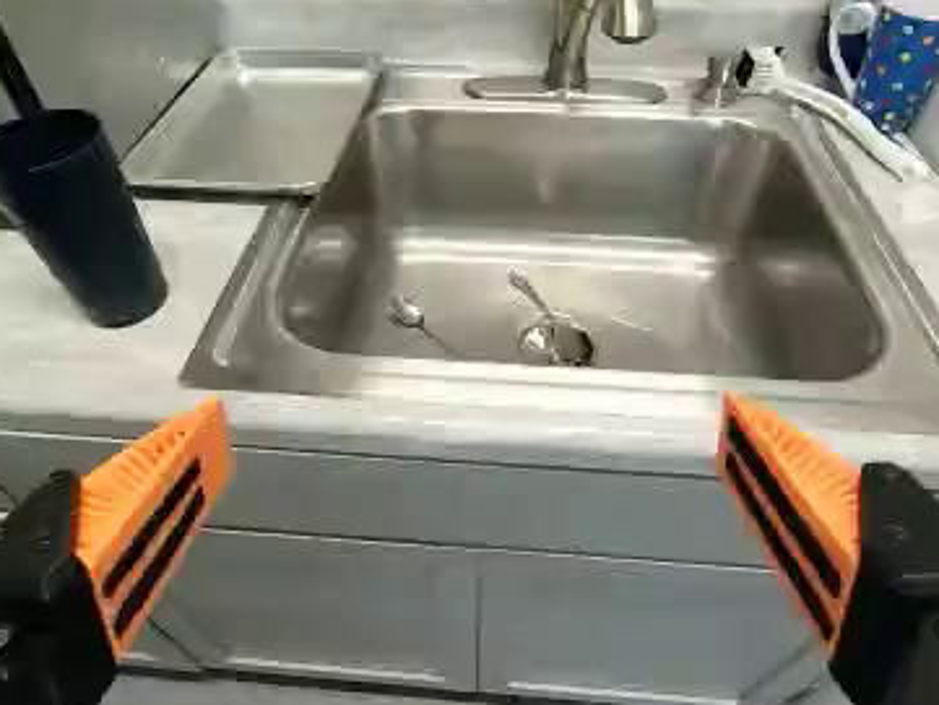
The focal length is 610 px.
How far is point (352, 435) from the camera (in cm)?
44.4
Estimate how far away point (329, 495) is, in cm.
50.2
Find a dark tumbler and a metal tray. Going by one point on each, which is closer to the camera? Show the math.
Dark tumbler: at (74, 219), depth ≈ 41.9 cm
Metal tray: at (251, 123), depth ≈ 71.2 cm
Compare the depths: 41.9 < 71.2
Closer to the camera: dark tumbler
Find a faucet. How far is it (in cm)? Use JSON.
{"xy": [573, 16], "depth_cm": 65.9}
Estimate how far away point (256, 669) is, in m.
0.919
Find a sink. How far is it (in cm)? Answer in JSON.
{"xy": [576, 219], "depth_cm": 81.2}
